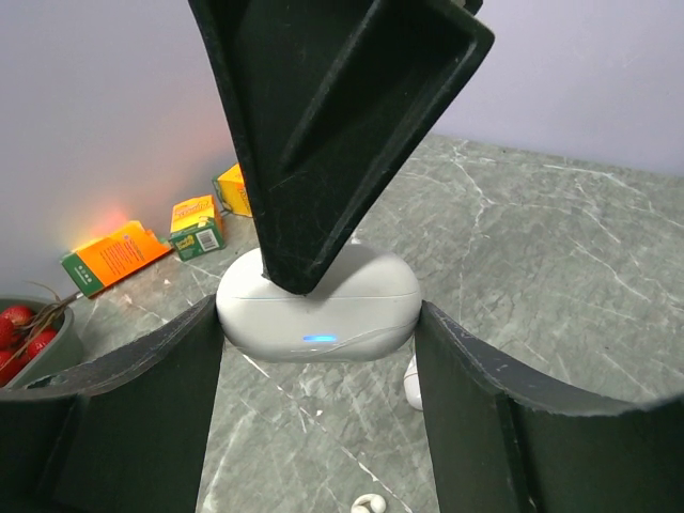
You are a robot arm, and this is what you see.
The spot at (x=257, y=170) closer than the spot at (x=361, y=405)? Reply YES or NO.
YES

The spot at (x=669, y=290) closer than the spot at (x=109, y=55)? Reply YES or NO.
YES

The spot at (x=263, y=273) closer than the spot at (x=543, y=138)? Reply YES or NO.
YES

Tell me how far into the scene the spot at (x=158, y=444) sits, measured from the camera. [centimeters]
9.0 cm

